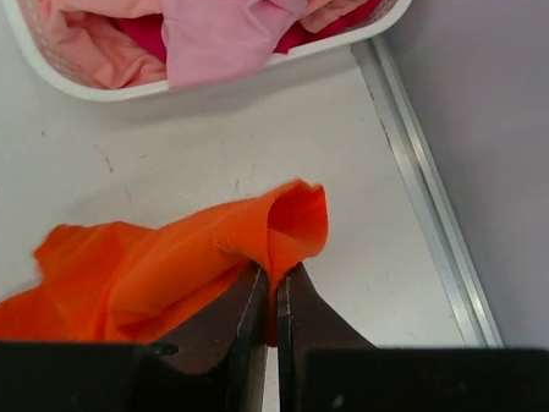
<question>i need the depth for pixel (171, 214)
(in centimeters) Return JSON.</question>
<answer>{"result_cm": 48.1}</answer>
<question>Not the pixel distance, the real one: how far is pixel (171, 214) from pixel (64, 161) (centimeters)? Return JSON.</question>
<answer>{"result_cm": 11.6}</answer>
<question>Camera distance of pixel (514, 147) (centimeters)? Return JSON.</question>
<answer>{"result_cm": 39.9}</answer>
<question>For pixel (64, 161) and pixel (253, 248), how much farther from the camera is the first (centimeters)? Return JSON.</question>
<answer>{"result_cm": 34.5}</answer>
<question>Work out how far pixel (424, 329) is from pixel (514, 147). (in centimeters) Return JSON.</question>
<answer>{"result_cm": 20.8}</answer>
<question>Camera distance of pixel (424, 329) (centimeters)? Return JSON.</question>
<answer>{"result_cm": 49.3}</answer>
